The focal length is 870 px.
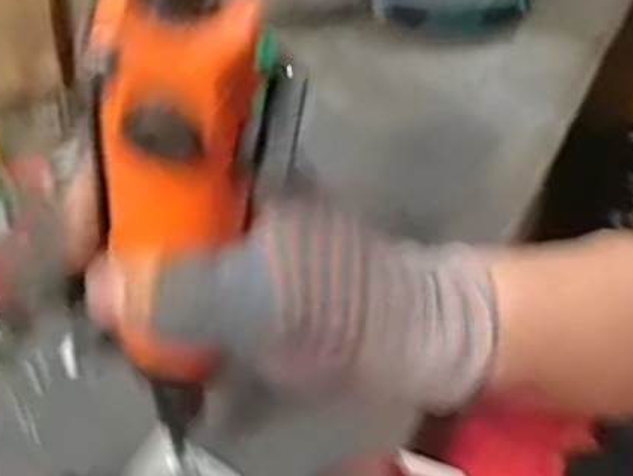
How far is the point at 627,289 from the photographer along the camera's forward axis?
309mm

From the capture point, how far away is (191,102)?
19.2 cm

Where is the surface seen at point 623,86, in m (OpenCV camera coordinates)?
(0.320, -0.160, 0.925)

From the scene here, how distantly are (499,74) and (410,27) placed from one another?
0.057m

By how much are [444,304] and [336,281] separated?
0.146ft

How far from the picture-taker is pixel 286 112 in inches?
8.54

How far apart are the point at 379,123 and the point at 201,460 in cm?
20.5

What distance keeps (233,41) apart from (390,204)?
0.912ft

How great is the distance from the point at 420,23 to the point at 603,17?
0.124 metres

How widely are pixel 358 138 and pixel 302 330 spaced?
0.241 metres

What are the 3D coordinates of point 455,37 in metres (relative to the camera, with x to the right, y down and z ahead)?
(0.079, -0.115, 0.496)

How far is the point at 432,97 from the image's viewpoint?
48.2cm

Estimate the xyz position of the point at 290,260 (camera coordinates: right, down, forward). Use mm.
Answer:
(-7, 6, 241)

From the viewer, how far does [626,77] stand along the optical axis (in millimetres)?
917

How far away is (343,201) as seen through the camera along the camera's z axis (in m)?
0.456

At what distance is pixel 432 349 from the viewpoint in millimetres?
268

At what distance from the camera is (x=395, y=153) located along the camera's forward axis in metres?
0.466

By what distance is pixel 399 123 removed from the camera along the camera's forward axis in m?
0.475
